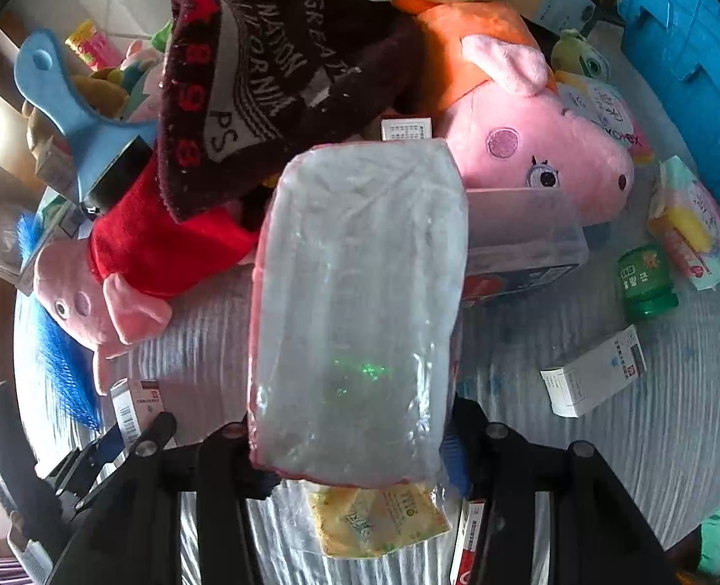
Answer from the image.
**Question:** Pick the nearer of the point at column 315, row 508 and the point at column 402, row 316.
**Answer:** point at column 402, row 316

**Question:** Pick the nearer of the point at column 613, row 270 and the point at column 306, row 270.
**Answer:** point at column 306, row 270

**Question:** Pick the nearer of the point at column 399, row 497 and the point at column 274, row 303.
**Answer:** point at column 274, row 303

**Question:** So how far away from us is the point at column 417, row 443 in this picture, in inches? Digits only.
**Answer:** 2.6

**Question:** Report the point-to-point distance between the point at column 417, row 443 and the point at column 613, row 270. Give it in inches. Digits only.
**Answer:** 7.9

